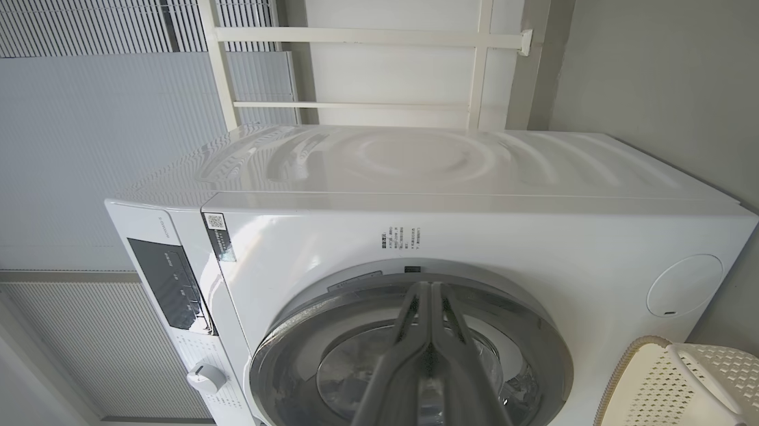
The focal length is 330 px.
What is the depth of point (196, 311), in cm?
43.7
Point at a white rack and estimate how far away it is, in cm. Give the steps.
Position in the image: (480, 40)
Edge pixels: (211, 61), (486, 61)
Apparent span = 486 − 211 = 275 px
Actual span ≈ 72.8 cm
Distance = focal length × actual span / apparent span = 330 × 72.8 / 275 = 87.4 cm
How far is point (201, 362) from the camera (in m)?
0.49
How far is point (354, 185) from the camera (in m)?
0.41
